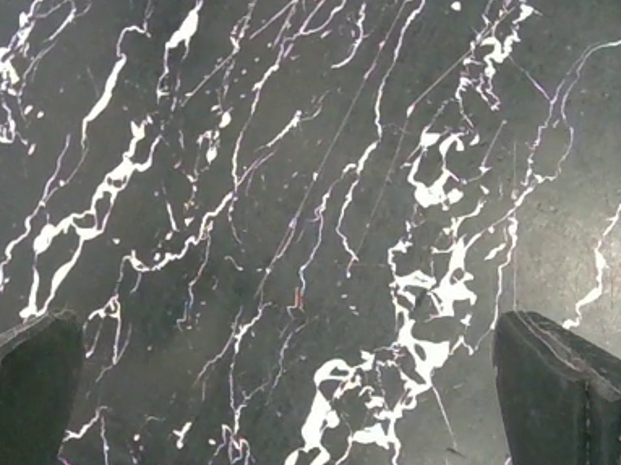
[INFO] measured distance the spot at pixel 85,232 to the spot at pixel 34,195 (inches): 2.0
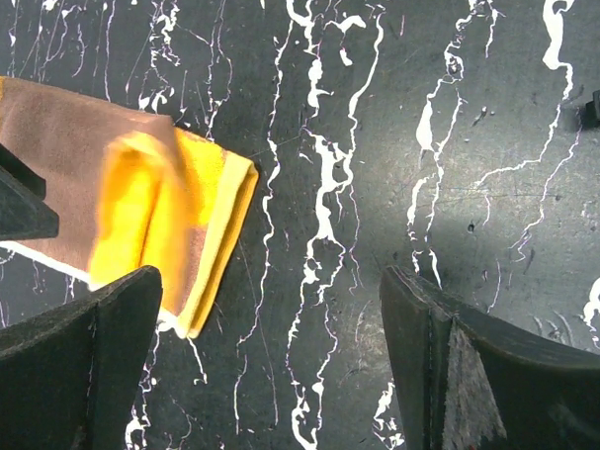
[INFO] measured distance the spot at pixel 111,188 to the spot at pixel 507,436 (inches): 10.3
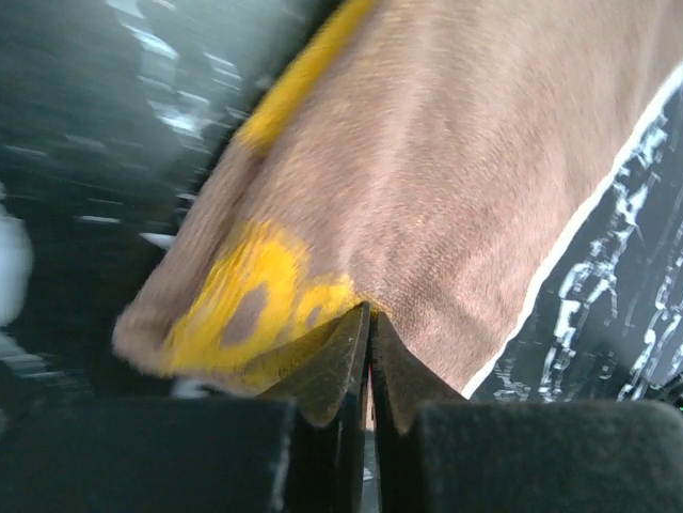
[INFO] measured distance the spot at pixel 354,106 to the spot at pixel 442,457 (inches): 3.7
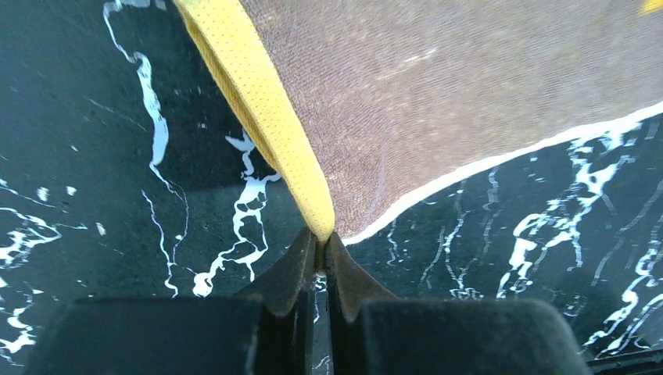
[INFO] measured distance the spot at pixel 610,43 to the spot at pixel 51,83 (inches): 10.1
